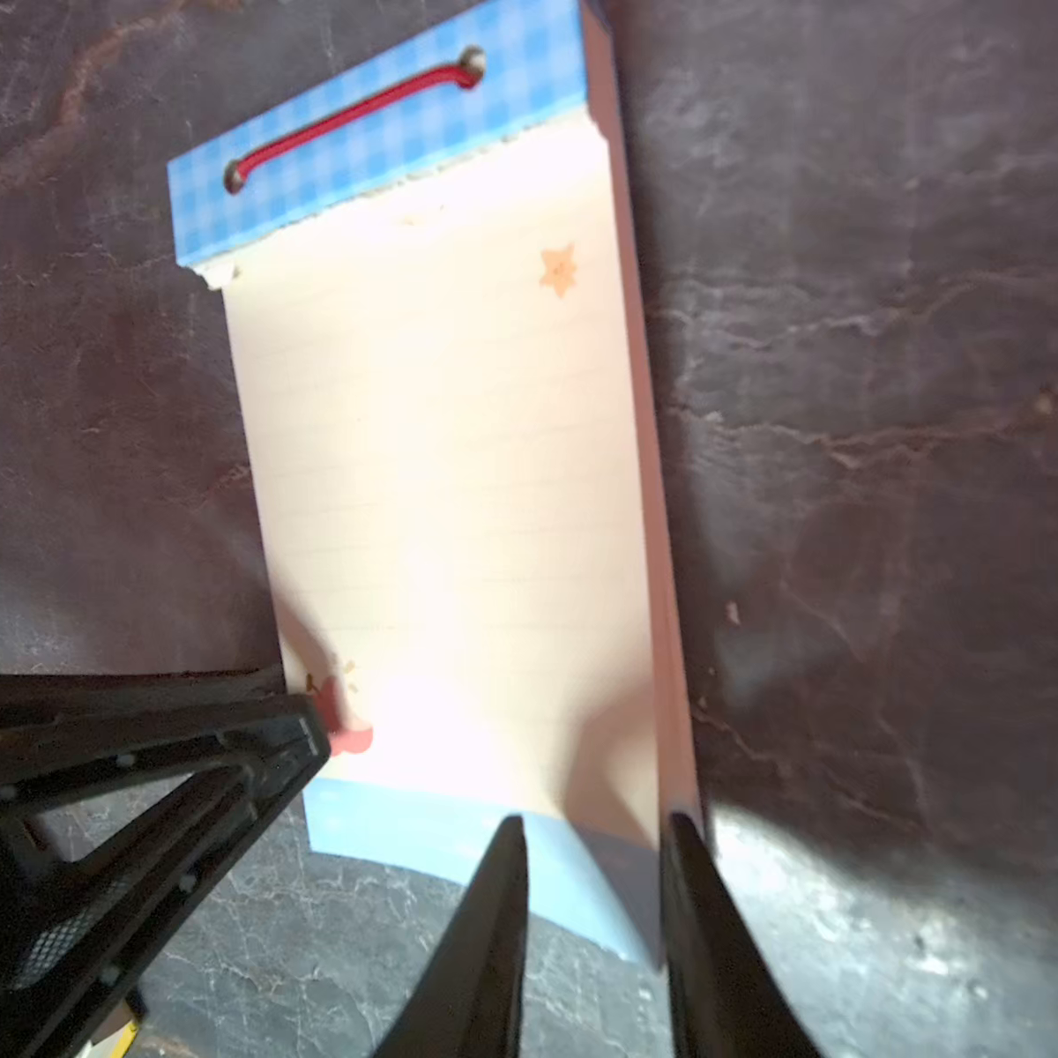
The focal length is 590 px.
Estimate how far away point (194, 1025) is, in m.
0.177
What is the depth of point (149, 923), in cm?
10.8
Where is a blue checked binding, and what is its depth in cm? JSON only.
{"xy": [527, 34], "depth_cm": 9.0}
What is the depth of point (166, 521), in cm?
15.9
